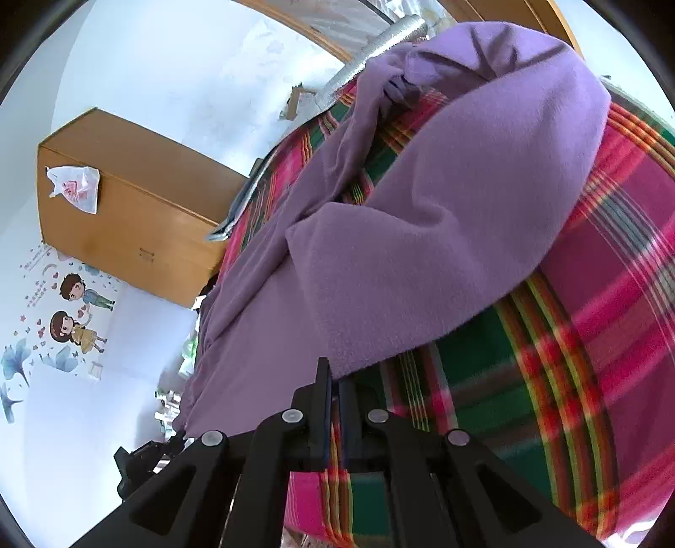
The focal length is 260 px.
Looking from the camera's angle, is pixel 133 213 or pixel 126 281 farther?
pixel 126 281

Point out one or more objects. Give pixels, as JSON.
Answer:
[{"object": "white wall bearing cartoon stickers", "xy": [71, 312]}]

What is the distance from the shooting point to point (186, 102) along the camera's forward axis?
1004 mm

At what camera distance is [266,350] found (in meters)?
0.25

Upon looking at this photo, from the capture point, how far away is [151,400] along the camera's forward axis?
46.51 inches

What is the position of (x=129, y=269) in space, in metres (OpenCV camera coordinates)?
(-1.313, -0.170, 1.262)

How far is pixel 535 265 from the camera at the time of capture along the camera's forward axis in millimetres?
87

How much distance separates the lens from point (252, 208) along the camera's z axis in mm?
675

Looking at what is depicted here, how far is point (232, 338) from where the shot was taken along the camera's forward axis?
345 millimetres

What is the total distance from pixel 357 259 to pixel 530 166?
9.6 centimetres

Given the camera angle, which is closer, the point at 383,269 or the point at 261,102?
the point at 383,269

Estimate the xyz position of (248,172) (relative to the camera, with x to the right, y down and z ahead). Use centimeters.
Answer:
(-56.6, -81.0, 149.3)

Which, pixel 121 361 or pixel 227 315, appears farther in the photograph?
pixel 121 361

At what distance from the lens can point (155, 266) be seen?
1282 mm

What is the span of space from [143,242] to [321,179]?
136.9 centimetres

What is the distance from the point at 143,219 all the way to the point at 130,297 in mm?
681

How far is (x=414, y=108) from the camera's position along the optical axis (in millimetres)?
223

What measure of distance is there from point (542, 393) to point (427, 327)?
0.199ft
